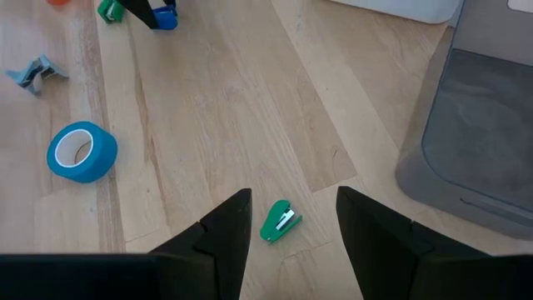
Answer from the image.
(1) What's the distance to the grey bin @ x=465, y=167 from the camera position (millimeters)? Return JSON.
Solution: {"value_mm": 247}
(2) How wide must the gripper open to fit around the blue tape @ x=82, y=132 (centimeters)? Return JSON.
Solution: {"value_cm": 6.5}
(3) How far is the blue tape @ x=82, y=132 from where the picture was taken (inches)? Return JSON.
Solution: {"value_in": 11.3}
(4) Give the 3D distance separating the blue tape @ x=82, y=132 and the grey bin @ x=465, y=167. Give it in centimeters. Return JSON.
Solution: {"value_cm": 38.6}
